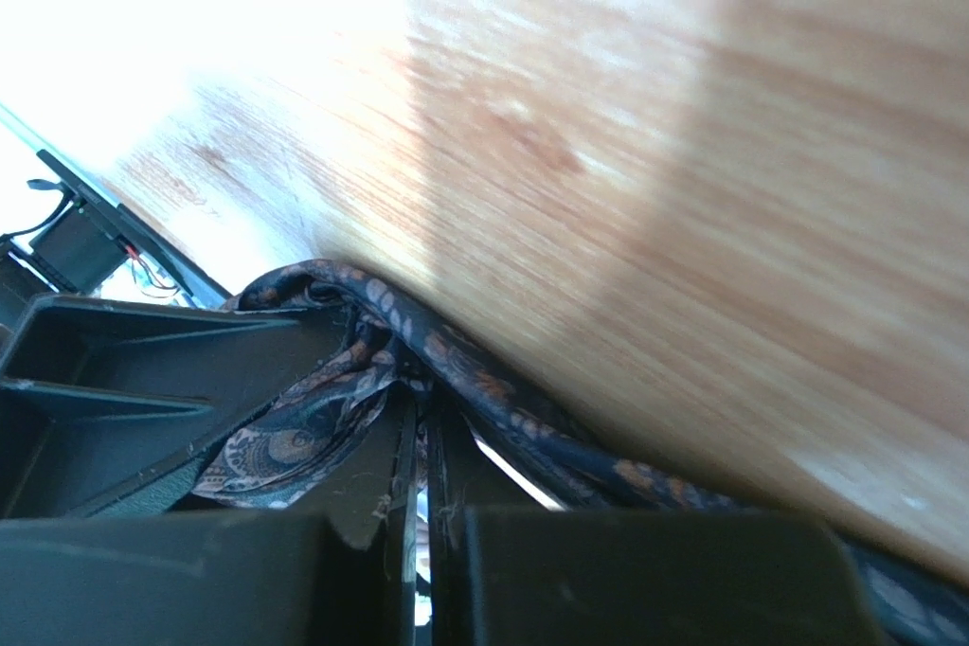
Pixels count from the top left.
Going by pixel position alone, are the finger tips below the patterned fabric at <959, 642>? No.
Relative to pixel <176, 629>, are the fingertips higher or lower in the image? The fingertips are higher in the image.
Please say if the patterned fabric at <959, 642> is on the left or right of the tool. Right, I think.
